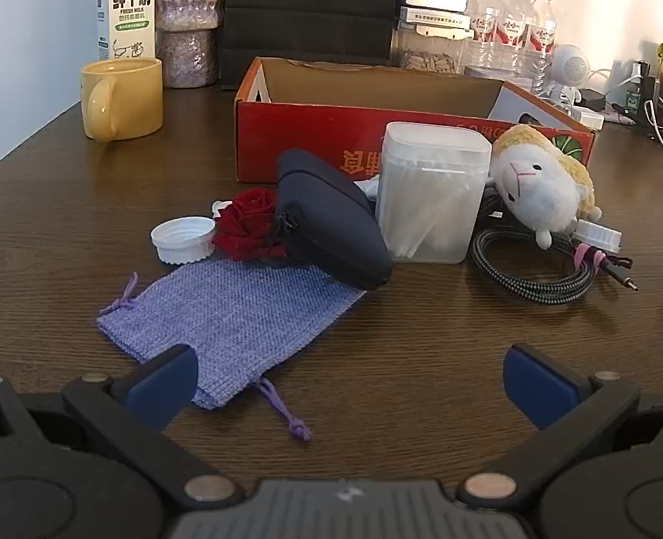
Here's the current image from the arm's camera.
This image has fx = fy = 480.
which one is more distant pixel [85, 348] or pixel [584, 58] pixel [584, 58]
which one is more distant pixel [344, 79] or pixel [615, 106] pixel [615, 106]
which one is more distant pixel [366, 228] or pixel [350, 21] pixel [350, 21]
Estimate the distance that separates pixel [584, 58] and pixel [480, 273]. 70.6 cm
